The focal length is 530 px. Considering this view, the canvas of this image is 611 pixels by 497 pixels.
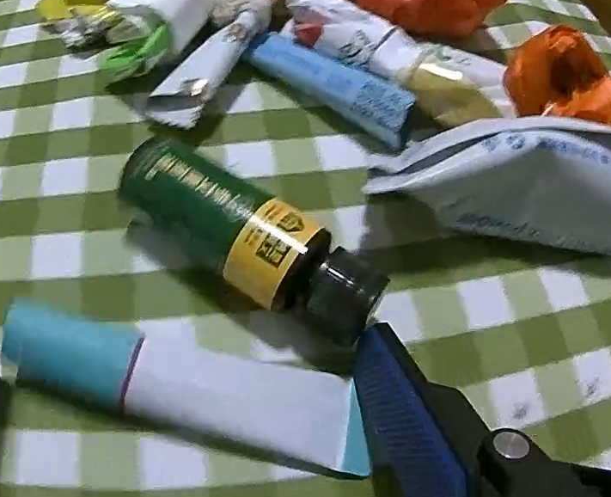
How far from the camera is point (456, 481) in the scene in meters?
0.076

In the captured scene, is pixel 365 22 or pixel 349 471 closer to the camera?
pixel 349 471

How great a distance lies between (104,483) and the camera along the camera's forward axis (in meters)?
0.104

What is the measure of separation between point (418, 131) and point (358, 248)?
5.2 cm

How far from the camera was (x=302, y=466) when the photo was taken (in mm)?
113

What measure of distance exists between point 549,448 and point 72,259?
5.44 inches

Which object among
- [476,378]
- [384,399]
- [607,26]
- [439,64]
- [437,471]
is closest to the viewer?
[437,471]

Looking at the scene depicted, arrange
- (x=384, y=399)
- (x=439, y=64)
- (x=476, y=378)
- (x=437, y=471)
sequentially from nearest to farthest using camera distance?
(x=437, y=471)
(x=384, y=399)
(x=476, y=378)
(x=439, y=64)

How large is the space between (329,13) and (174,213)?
0.096 m

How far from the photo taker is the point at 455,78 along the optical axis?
0.156m

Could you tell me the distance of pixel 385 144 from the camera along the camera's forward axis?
0.555ft

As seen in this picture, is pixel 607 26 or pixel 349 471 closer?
pixel 349 471

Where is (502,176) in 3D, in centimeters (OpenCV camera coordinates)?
(5.3, -1.8, 13.3)

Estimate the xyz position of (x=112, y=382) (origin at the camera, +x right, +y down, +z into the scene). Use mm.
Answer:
(-41, 30, 107)

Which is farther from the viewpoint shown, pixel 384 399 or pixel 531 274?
pixel 531 274

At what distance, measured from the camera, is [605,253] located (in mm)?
147

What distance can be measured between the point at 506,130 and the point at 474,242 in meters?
0.035

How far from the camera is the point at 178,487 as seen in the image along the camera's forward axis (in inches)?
4.19

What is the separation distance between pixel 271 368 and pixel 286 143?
0.077 m

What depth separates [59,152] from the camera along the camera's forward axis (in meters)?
0.154

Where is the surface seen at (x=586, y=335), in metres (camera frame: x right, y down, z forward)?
(0.084, 0.026, 0.138)

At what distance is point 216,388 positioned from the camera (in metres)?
0.111

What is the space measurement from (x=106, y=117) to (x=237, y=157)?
0.158ft
